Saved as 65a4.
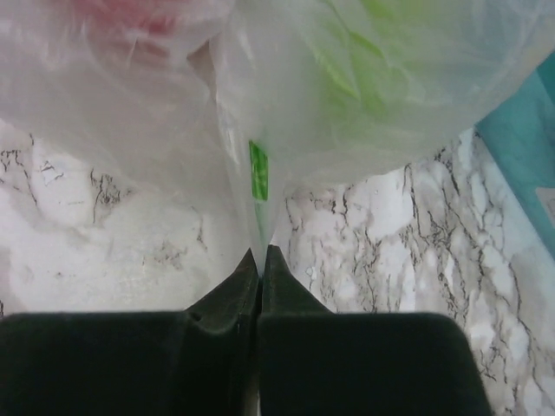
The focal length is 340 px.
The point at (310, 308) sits 8 cm from the camera.
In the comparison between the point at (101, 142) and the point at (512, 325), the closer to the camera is the point at (101, 142).
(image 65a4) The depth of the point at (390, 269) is 19 cm.
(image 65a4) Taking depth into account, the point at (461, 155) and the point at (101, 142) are 19 cm apart.
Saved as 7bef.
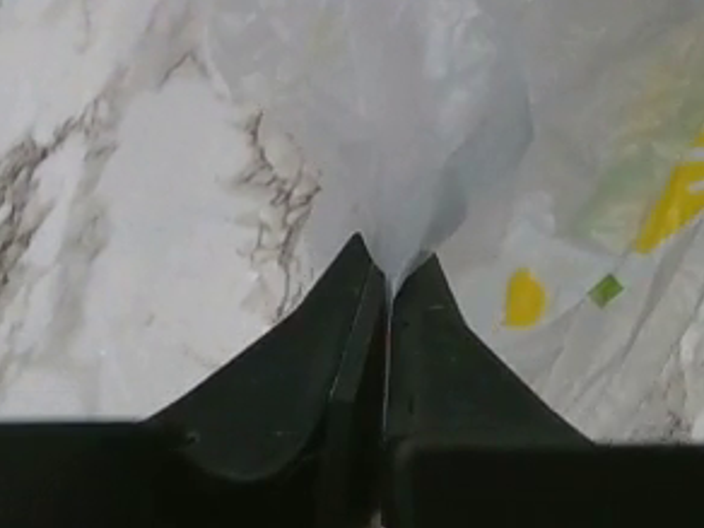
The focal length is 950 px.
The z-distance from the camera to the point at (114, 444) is 4 cm.
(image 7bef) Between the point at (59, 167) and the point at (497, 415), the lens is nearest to the point at (497, 415).
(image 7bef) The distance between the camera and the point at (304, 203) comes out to 33 cm.
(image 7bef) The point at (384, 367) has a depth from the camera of 10 cm.
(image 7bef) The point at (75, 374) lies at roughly 34 cm from the camera.
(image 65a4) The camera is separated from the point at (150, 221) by 17 cm.
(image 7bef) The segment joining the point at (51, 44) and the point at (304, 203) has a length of 10 cm.
